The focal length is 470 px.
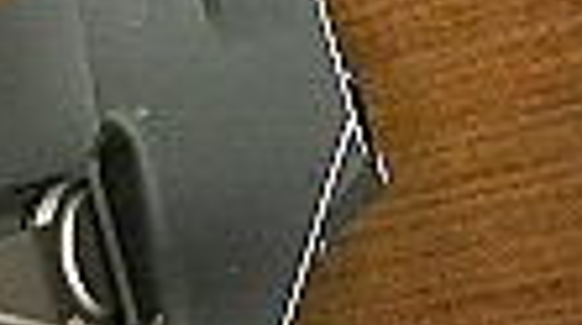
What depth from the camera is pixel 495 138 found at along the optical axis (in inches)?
25.13

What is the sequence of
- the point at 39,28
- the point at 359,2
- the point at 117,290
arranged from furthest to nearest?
the point at 359,2 > the point at 39,28 > the point at 117,290

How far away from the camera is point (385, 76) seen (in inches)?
25.31

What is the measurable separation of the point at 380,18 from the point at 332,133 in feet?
0.954

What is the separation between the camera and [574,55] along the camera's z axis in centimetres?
62.0

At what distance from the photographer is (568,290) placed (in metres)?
0.649

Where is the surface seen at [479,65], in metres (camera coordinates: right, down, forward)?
(0.240, -0.126, 0.629)

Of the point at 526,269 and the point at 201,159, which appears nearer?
the point at 201,159

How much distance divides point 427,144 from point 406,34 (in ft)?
0.486

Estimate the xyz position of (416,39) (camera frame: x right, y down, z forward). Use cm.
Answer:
(16.3, -16.2, 63.2)

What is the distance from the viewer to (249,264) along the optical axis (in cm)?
40.8

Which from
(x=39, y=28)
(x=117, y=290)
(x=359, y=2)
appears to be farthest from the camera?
(x=359, y=2)

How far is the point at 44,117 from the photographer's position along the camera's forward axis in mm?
478

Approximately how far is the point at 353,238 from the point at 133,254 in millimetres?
348

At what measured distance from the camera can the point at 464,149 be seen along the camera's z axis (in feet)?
2.111

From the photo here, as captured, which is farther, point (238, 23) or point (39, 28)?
point (39, 28)

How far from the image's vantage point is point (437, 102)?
0.640 metres

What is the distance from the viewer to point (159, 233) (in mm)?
415

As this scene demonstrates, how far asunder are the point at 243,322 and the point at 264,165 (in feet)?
0.444

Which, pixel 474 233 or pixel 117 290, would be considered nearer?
pixel 117 290

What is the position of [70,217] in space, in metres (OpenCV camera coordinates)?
(-0.172, 0.043, 0.357)

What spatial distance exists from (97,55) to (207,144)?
5.70 inches

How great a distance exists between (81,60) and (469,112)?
48.0 cm
